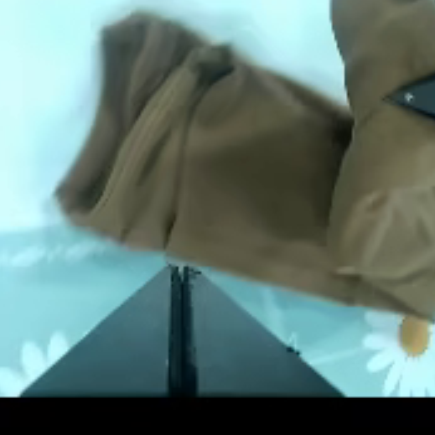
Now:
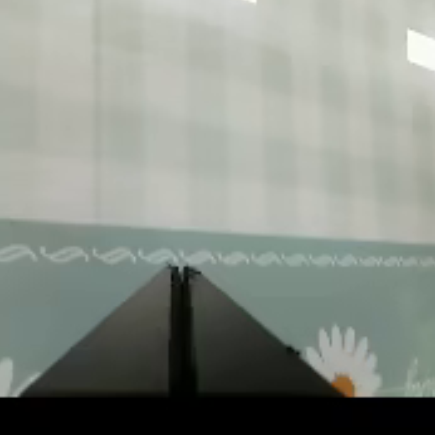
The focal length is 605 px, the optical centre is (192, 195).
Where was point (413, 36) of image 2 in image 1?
out of view
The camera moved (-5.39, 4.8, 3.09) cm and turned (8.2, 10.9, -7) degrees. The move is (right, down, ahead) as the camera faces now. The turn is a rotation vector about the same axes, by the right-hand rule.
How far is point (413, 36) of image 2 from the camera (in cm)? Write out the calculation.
Match in image 1: out of view, so can't triangulate
Depth ≈ 63.8 cm
